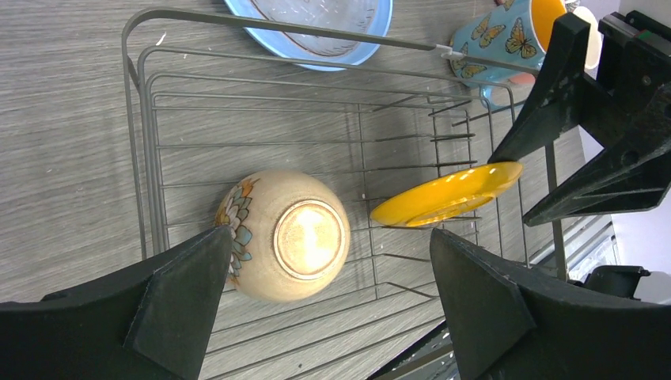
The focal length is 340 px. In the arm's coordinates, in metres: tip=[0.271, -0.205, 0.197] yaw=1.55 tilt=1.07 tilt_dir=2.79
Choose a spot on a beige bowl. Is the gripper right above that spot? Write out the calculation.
Beige bowl: pixel (280, 209)
Going straight down, the gripper lands at: (254, 230)
Gap right in the image ≈ 0.017 m
Gap up in the image ≈ 0.014 m
Image right, in the arm's axes = (cos(yaw), sin(yaw)) = (cos(1.55), sin(1.55)) = (0.021, 1.000)
Image up, in the arm's axes = (-sin(yaw), cos(yaw)) = (-1.000, 0.021)
Move = gap right × image right + gap up × image up = 0.017 × (0.021, 1.000) + 0.014 × (-1.000, 0.021) = (-0.014, 0.017) m
Goal = tip + move = (0.271, -0.205) + (-0.014, 0.017) = (0.257, -0.188) m
Length of the move = √((-0.014)² + 0.017²) = 0.022 m
Lined up (within 0.02 m)? 0.022 ≥ 0.02, so no
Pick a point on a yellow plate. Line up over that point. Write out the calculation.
Yellow plate: pixel (450, 195)
Going straight down, the gripper lands at: (254, 230)
Gap right in the image ≈ 0.152 m
Gap up in the image ≈ 0.028 m
Image right, in the arm's axes = (cos(yaw), sin(yaw)) = (cos(1.55), sin(1.55)) = (0.021, 1.000)
Image up, in the arm's axes = (-sin(yaw), cos(yaw)) = (-1.000, 0.021)
Move = gap right × image right + gap up × image up = 0.152 × (0.021, 1.000) + 0.028 × (-1.000, 0.021) = (-0.025, 0.153) m
Goal = tip + move = (0.271, -0.205) + (-0.025, 0.153) = (0.246, -0.052) m
Length of the move = √((-0.025)² + 0.153²) = 0.155 m
Lined up before moving (within 0.02 m)? 0.155 ≥ 0.02, so no
